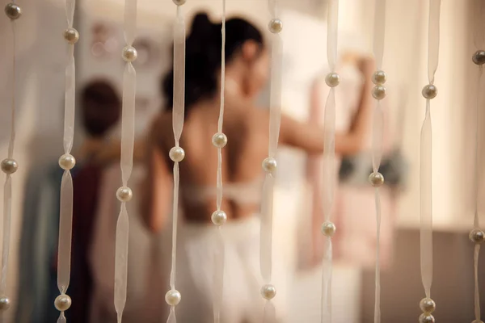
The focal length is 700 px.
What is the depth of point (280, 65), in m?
2.12
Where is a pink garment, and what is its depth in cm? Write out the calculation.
Position in the image: (348, 195)
Endpoints: (339, 71), (358, 265)
Apparent span = sqrt((358 - 339)**2 + (265 - 71)**2) = 195 px
Real span ~ 60.0 cm
Distance from the camera = focal length * real span / apparent span = 700 * 60.0 / 195 = 215.4 cm
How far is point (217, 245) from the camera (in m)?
2.08
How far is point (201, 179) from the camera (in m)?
2.13
